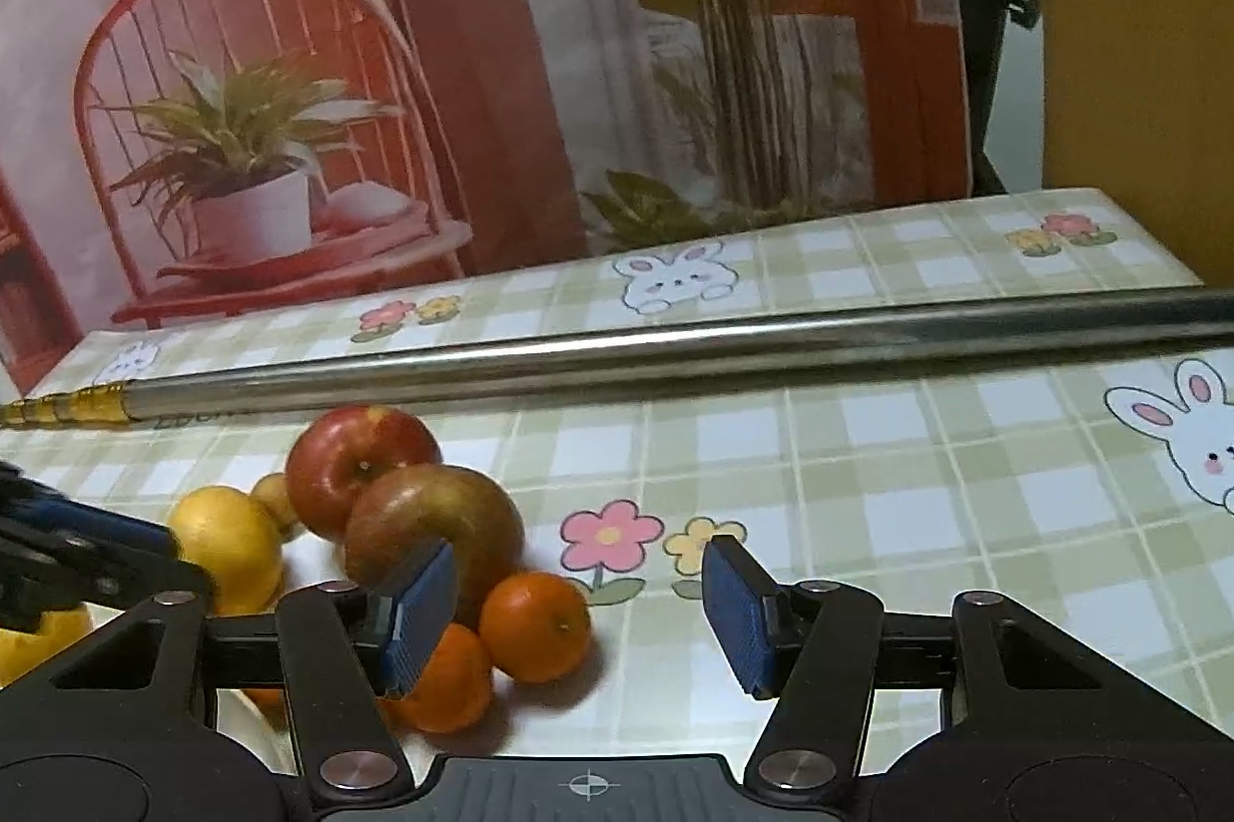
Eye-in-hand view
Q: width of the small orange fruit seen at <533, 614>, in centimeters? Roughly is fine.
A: Approx. 4 cm
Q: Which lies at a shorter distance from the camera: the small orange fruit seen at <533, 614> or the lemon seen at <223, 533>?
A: The small orange fruit
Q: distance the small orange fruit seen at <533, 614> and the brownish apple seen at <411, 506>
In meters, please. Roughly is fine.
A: Approx. 0.06 m
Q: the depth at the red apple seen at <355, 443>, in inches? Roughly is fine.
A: Approx. 12 in
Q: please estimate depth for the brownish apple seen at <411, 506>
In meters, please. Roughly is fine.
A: Approx. 0.25 m
